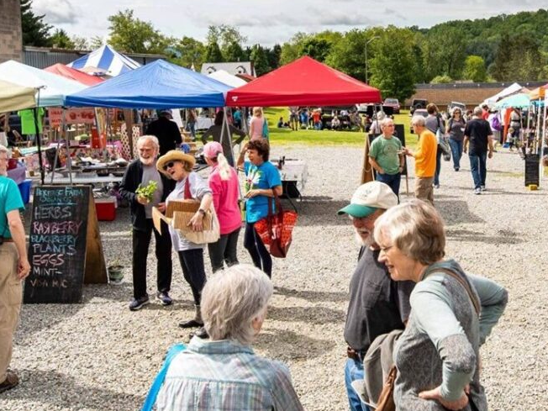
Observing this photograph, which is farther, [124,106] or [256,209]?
[124,106]

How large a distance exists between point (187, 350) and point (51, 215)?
7012mm

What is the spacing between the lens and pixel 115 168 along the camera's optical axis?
55.3ft

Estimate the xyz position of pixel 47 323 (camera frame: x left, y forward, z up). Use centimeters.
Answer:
(214, 847, -113)

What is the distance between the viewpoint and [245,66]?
159ft

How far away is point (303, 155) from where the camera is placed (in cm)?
2931

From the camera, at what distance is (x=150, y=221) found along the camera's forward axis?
28.8 feet

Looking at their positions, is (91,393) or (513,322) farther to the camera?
(513,322)

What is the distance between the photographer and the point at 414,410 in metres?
2.85

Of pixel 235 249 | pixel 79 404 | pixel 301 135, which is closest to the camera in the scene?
pixel 79 404

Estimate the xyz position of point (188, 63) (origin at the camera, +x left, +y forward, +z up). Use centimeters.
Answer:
(665, 7077, 1124)

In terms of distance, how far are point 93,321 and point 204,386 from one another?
6.12 metres

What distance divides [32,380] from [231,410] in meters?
4.58

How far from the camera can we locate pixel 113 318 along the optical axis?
855 centimetres

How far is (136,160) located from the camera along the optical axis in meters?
9.53

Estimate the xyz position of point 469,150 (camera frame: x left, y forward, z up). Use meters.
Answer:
(-4.40, 19.34, 1.22)

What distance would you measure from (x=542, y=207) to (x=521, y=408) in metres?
11.0

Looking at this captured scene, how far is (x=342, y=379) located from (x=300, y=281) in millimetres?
3328

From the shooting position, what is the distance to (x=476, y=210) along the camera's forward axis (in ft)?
52.3

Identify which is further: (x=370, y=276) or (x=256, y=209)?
(x=256, y=209)

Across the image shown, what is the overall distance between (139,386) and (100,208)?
26.3 ft

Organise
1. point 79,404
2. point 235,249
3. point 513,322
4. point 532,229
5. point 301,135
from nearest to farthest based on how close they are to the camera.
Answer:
point 79,404 < point 513,322 < point 235,249 < point 532,229 < point 301,135

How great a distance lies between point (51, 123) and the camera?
22.2 m
